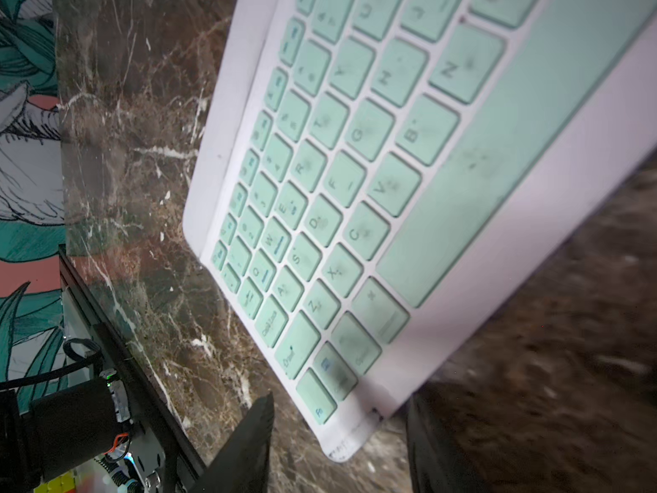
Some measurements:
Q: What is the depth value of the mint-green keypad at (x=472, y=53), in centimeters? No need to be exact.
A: 7cm.
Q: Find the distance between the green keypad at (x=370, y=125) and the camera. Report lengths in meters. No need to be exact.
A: 0.09m.
